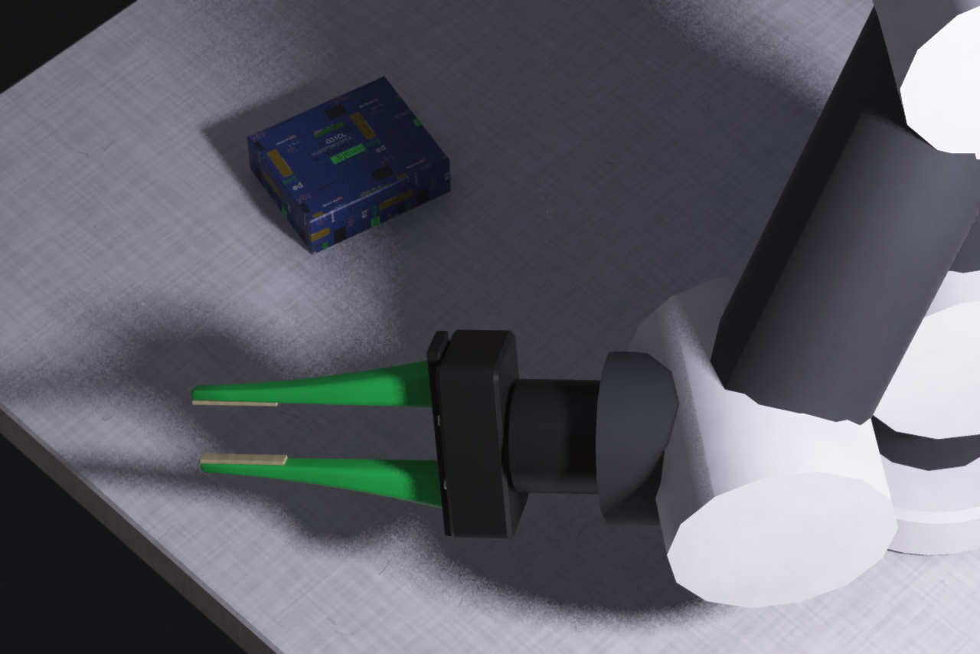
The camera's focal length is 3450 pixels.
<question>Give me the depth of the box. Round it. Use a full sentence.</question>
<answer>The distance from the camera to the box is 183cm.</answer>
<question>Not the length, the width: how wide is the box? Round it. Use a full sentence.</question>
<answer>The width of the box is 9cm.</answer>
